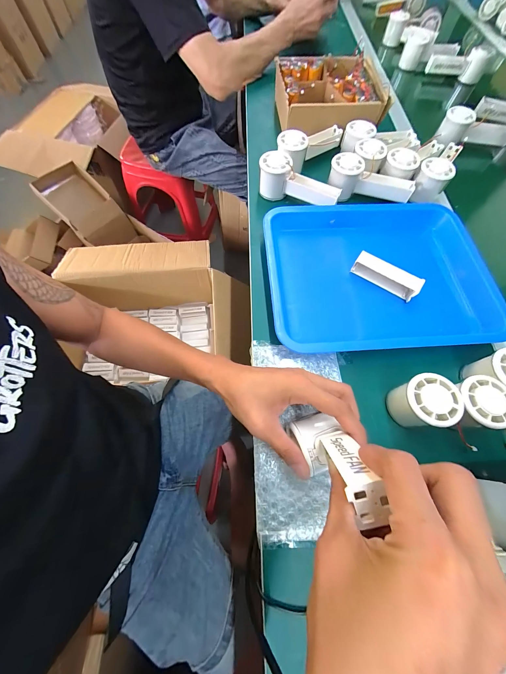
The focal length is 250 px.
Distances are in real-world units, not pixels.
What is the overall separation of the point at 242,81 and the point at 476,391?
0.880 meters

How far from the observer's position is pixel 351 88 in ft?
1.672

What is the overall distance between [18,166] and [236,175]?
112.8 cm

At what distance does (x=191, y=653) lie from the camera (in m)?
0.403

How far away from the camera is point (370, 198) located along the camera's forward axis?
1.542 feet

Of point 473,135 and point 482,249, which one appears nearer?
point 473,135

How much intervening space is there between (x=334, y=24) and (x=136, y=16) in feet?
2.558

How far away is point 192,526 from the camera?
1.491ft

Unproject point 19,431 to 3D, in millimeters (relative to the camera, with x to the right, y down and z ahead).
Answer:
(-186, 76, 198)

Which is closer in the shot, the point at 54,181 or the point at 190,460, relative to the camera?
the point at 190,460

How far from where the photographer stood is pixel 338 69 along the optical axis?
0.594 meters

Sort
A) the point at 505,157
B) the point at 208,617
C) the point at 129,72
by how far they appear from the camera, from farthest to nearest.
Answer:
1. the point at 129,72
2. the point at 505,157
3. the point at 208,617

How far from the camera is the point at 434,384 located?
0.277 meters

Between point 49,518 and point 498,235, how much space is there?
1246mm

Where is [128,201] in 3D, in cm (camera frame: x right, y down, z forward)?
(-65.3, -70.9, 129.7)

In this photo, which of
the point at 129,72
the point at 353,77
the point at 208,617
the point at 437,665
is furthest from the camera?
the point at 129,72

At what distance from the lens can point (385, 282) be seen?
38.8 cm

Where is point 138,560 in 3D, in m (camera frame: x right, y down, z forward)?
(-0.174, 0.339, 0.376)

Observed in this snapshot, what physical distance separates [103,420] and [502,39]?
171.8 centimetres

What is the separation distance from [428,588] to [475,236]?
1.100 metres

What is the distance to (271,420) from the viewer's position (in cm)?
24.8

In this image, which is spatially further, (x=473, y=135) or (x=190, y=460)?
(x=473, y=135)

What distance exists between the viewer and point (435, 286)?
468 millimetres
